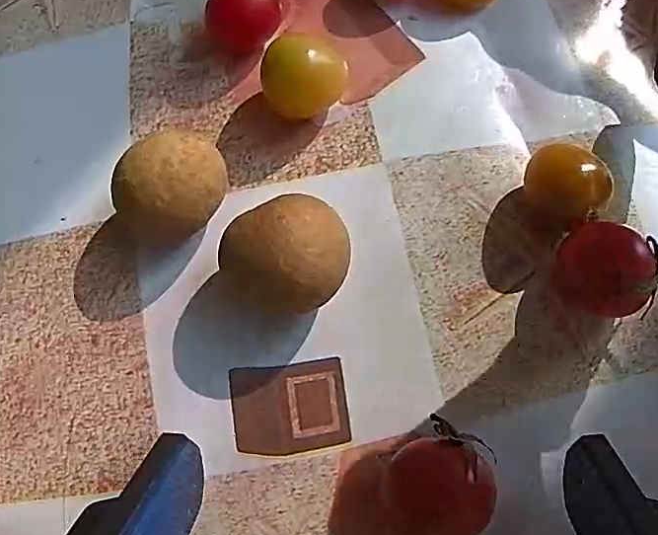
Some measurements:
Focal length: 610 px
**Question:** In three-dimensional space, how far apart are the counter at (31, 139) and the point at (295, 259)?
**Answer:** 93 millimetres or so.

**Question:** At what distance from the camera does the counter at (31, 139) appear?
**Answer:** Approximately 156 millimetres.

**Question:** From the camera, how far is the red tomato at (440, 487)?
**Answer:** About 107 millimetres from the camera.

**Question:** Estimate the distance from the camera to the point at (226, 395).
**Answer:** Looks like 132 millimetres.

